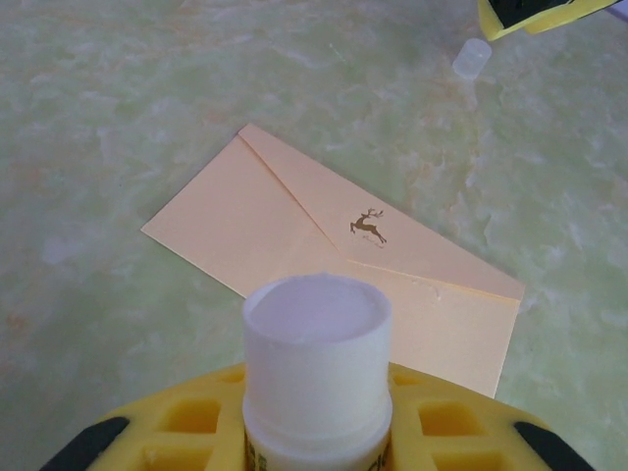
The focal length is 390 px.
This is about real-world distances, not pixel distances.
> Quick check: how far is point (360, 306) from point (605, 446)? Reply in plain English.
The distance is about 9.7 in.
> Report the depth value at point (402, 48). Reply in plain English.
14.1 in or so.
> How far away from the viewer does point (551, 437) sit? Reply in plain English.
Around 2.4 in.
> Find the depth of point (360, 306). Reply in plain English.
Point (360, 306) sits about 2.4 in away.
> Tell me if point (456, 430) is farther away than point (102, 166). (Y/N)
N
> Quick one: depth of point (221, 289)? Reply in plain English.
It's 8.5 in away.
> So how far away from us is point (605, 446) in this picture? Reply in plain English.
Around 8.5 in.
